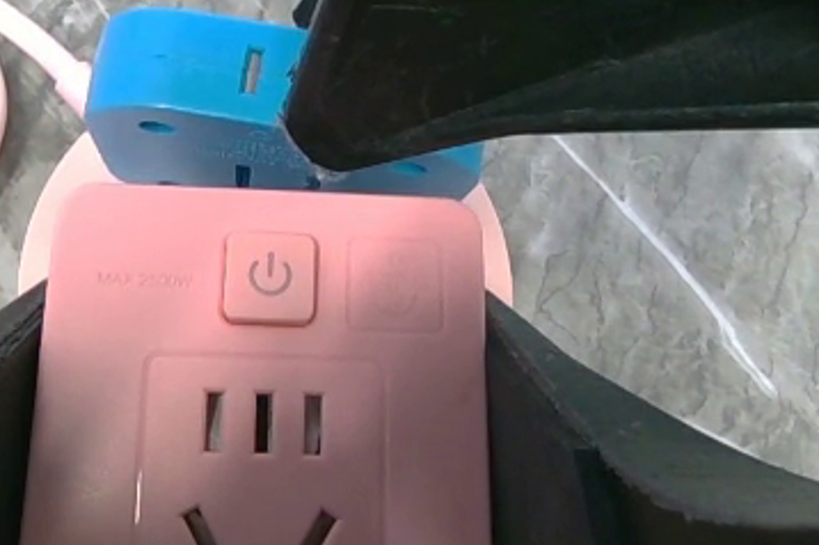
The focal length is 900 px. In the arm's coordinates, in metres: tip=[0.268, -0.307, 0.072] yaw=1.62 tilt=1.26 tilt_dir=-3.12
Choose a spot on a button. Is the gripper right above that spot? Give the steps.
Button: at (268, 264)
Going straight down, the gripper lands at: (272, 302)
Gap right in the picture ≈ -0.001 m
Gap up in the picture ≈ -0.003 m
Picture right, in the arm's axes = (cos(yaw), sin(yaw)) = (cos(1.62), sin(1.62)) = (-0.049, 0.999)
Picture up, in the arm's axes = (-sin(yaw), cos(yaw)) = (-0.999, -0.049)
Move = gap right · picture right + gap up · picture up = -0.001 · (-0.049, 0.999) + (-0.003) · (-0.999, -0.049) = (0.003, -0.001) m
Target = tip + move = (0.268, -0.307) + (0.003, -0.001) = (0.271, -0.308) m
Length of the move = √(0.003² + (-0.001)²) = 0.003 m
Lined up (within 0.02 m)? 0.003 < 0.02, so yes
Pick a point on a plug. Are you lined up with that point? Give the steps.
Plug: at (191, 85)
Going straight down, the gripper lands at: (272, 302)
Gap right in the picture ≈ -0.013 m
Gap up in the picture ≈ 0.025 m
Picture right, in the arm's axes = (cos(yaw), sin(yaw)) = (cos(1.62), sin(1.62)) = (-0.049, 0.999)
Picture up, in the arm's axes = (-sin(yaw), cos(yaw)) = (-0.999, -0.049)
Move = gap right · picture right + gap up · picture up = -0.013 · (-0.049, 0.999) + 0.025 · (-0.999, -0.049) = (-0.024, -0.014) m
Target = tip + move = (0.268, -0.307) + (-0.024, -0.014) = (0.244, -0.321) m
Length of the move = √((-0.024)² + (-0.014)²) = 0.028 m
Lined up (within 0.02 m)? 0.028 ≥ 0.02, so no
